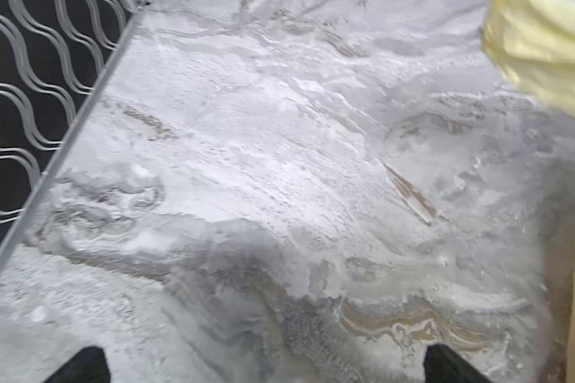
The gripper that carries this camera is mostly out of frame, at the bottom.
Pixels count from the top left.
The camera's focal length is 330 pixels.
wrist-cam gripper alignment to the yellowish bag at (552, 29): right by 8.9 centimetres, then up by 8.1 centimetres
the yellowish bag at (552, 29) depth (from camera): 10.3 centimetres
